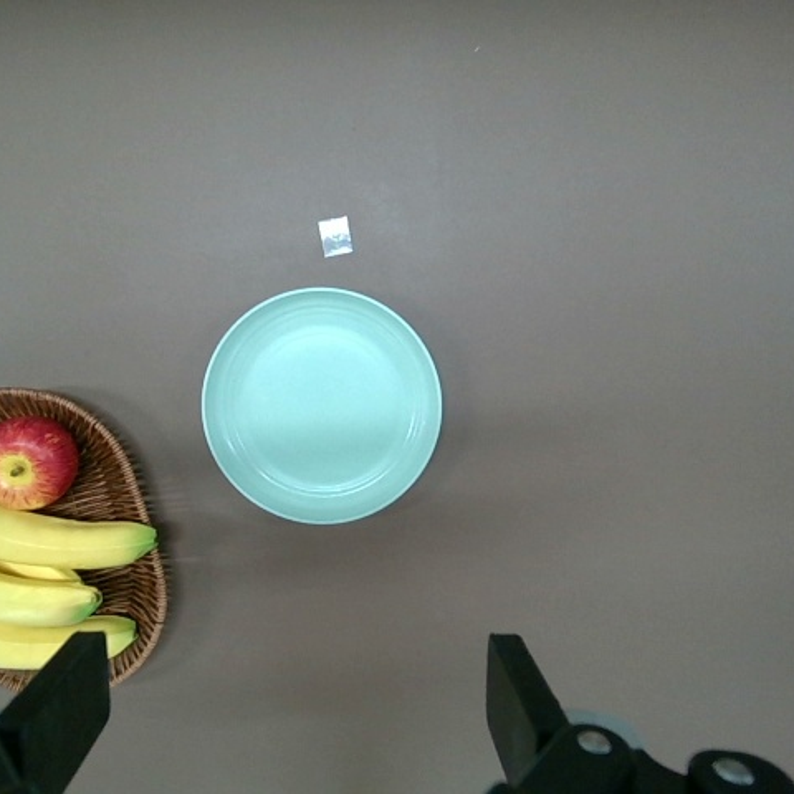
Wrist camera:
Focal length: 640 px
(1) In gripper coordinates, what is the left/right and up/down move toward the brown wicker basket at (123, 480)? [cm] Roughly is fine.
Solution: You'd move 18 cm to the left and 4 cm down.
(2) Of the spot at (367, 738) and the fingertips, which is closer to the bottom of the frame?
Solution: The spot at (367, 738) is nearer the bottom of the frame than the fingertips.
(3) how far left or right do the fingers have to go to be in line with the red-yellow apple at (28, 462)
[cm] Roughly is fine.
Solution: 23 cm to the left, approximately.
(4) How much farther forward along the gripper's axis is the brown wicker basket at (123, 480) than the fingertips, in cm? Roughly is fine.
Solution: 38 cm along the approach axis.
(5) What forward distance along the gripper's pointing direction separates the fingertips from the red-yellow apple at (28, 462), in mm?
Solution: 333 mm ahead.
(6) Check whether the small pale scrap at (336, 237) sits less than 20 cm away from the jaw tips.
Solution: No.
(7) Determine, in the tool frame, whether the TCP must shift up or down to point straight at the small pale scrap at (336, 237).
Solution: In the end effector's frame, pointing straight at the small pale scrap at (336, 237) requires the gripper to move up.
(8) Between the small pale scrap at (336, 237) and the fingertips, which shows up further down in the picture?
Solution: The fingertips are further down in the picture.
